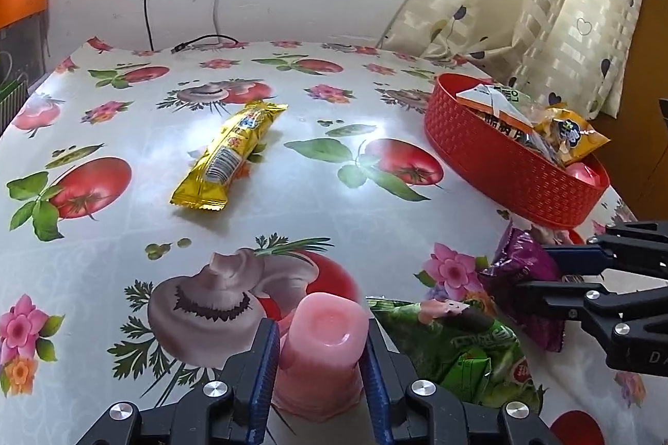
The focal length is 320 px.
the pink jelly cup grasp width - 2.5 centimeters.
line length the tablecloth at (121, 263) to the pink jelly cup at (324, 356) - 11.9 centimeters.
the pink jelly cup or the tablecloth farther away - The tablecloth.
